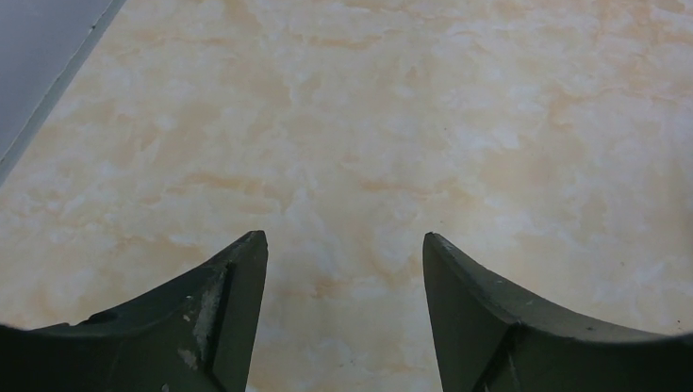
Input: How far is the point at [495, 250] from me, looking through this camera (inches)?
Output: 9.7
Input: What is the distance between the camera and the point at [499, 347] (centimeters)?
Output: 7.3
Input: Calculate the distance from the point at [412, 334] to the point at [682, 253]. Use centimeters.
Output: 17.1
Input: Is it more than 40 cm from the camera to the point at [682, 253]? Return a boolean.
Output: False
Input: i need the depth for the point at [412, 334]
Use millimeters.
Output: 223
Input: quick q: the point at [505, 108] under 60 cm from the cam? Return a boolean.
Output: True
